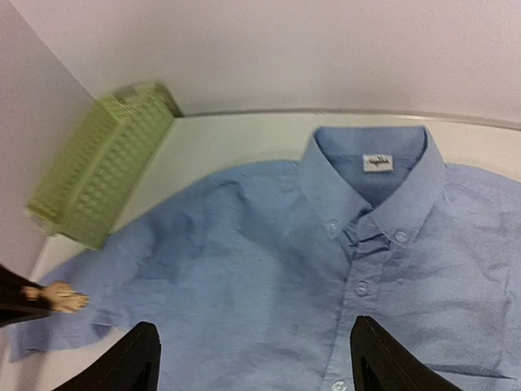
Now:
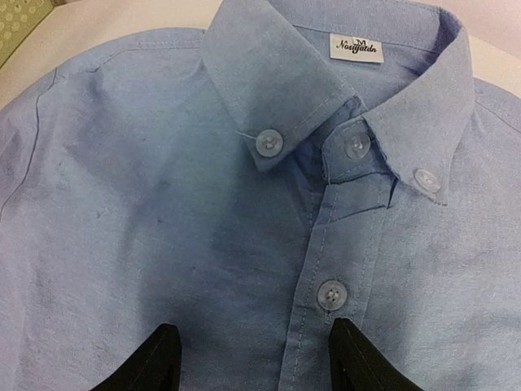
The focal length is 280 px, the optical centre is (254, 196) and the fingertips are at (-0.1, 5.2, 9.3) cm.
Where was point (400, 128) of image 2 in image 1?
[389, 215]
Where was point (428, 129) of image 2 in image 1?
[406, 211]
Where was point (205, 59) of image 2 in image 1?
[300, 183]
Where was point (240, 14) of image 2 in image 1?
[315, 163]
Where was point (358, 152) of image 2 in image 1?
[371, 228]
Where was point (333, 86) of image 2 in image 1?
[357, 201]
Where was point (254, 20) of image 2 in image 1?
[321, 168]
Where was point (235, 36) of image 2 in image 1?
[314, 174]
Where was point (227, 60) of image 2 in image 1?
[311, 186]
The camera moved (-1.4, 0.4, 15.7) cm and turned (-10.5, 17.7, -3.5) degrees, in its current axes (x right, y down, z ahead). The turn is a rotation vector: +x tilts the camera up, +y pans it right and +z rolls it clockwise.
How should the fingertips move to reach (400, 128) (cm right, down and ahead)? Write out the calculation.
In image 1: (389, 215)
Lens distortion: too large to triangulate
Estimated depth ≈ 9.7 cm
Right of the camera ≈ 5.7 cm
Down from the camera ≈ -2.6 cm
From the fingertips = (right, down, depth) − fingertips = (5.7, -2.6, 9.7) − (-0.1, 5.2, 9.3) = (5.8, -7.8, 0.4) cm
Is that point where the fingertips would close? no
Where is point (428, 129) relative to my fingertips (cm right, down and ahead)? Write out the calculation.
In image 1: (406, 211)
Lens distortion: large, but it has little effect on this depth
With the camera's turn undone = (406, 211) rotated by (10.5, -17.7, 3.5) degrees = (308, 166)
Shift in x = 308 − 428 = -120 px
Pixels from centre = 308 − 254 = 54 px
Depth = (focal length × move right − pixels from centre × move ahead) ÷ shift = (280 × (-1.4) − 54 × 15.7) ÷ (-120) = (-392 − 847.8) ÷ (-120) = -1239.8 ÷ (-120) = 10.3 cm
Right of the camera ≈ 7.5 cm
Down from the camera ≈ -2.9 cm
From the fingertips = (right, down, depth) − fingertips = (7.5, -2.9, 10.3) − (-0.1, 5.2, 9.3) = (7.6, -8.1, 1.0) cm
Is that point where the fingertips would close? no
